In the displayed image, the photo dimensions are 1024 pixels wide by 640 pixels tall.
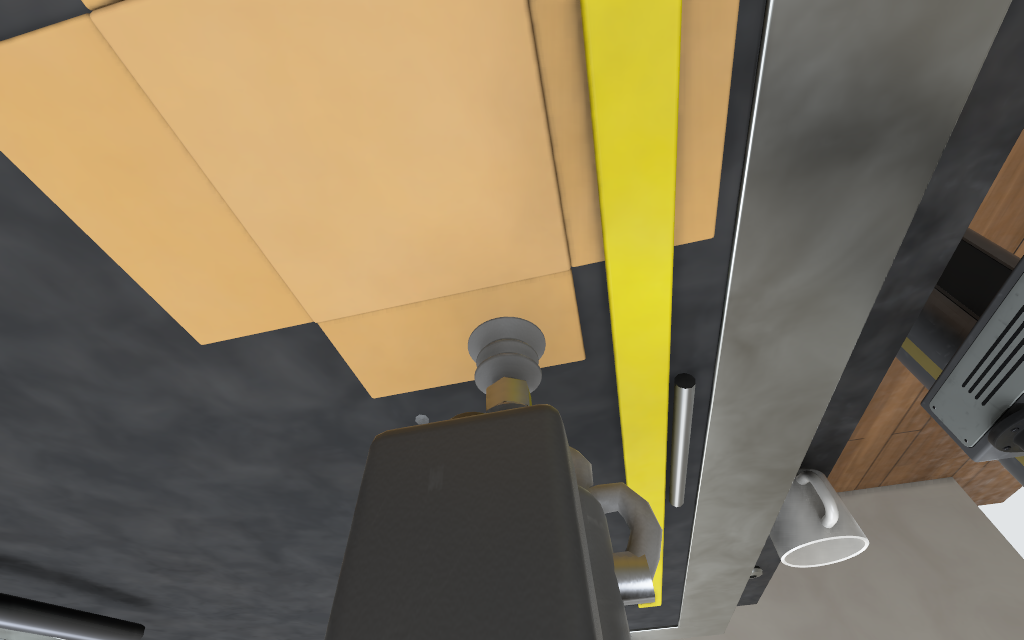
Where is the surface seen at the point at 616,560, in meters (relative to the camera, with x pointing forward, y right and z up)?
(0.081, 0.020, -0.046)

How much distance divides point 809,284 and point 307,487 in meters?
0.36

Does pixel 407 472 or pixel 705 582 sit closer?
pixel 407 472

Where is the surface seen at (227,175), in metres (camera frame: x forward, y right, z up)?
(0.159, -0.107, 0.055)

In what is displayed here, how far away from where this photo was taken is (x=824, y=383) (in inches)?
10.53

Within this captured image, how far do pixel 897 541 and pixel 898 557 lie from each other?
0.280ft

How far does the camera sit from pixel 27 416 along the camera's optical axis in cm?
25.7

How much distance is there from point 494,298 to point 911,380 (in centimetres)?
234.0

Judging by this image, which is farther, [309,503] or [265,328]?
[309,503]

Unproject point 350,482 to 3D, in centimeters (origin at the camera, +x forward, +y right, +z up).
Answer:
(32.5, -12.4, -12.5)

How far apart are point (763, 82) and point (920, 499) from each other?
3.29 metres

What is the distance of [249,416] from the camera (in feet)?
0.87

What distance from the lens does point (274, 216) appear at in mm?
171

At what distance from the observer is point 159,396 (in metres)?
0.25

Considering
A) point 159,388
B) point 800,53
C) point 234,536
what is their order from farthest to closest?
point 234,536
point 159,388
point 800,53

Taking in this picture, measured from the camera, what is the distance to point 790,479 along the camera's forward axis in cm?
35.2

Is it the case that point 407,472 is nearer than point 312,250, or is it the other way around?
point 407,472

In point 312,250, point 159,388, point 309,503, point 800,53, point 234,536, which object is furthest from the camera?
point 234,536

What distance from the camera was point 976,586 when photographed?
2.05 metres

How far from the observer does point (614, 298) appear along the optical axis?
0.20 meters

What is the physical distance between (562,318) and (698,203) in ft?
0.27

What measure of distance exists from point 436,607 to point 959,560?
3295 millimetres

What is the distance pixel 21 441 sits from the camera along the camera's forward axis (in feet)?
0.90
